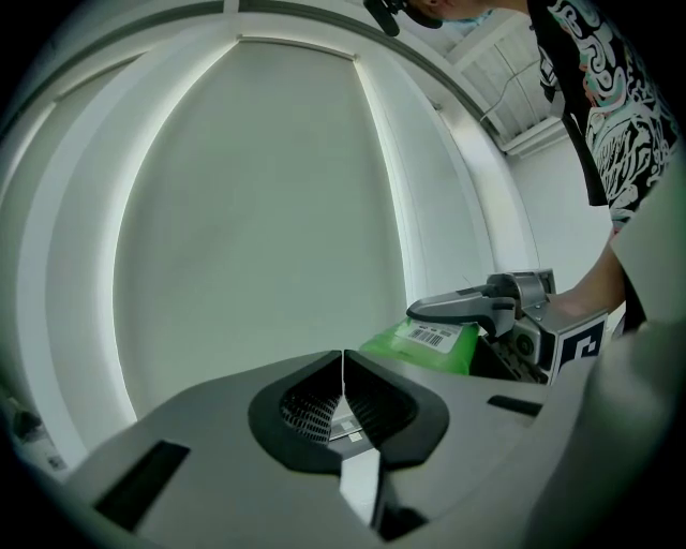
### Is the pale wall panel at (247, 216) at a shallower depth than the spot at pixel (486, 246)?
yes

### What is the depth value of the spot at pixel (303, 177)?
Roughly 36.0 cm.

### Straight-line distance, the spot at pixel (249, 345) to the pale wall panel at (247, 216)?
Around 26.4 cm, point to point.

### The spot at pixel (370, 307) is how far from the camera?
It's 39.7 cm away.

### Compare the depth of the spot at pixel (373, 132) and the spot at pixel (325, 294). Which is farther?
Farther: the spot at pixel (373, 132)

### i need the depth for the spot at pixel (389, 133)
Around 53.2 cm.

